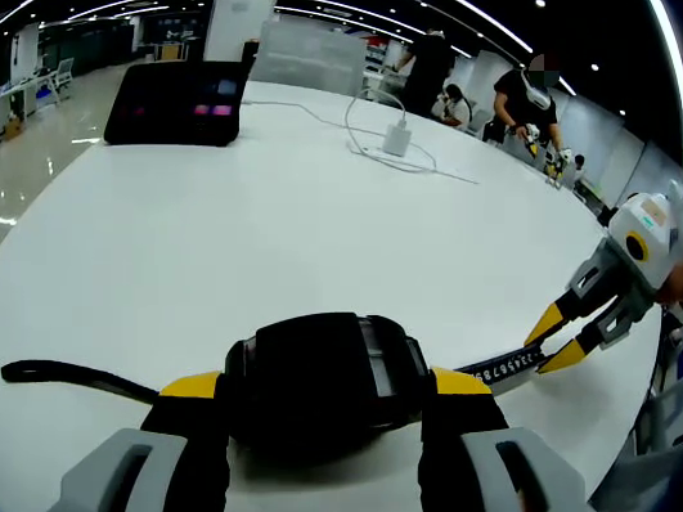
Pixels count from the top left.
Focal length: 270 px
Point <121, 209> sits 9 inches from the camera.
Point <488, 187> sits 23 inches from the camera.
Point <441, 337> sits 8 inches from the camera.
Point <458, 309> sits 10 inches from the camera.
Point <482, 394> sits 3 inches from the camera.
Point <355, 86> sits 39 inches from the camera.
